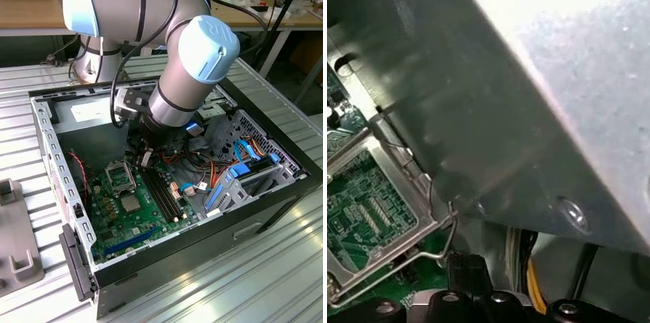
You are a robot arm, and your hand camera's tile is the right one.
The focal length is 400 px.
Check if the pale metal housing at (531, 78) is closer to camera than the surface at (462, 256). Yep
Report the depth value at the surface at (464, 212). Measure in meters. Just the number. 0.159
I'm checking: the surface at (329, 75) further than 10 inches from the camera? Nope
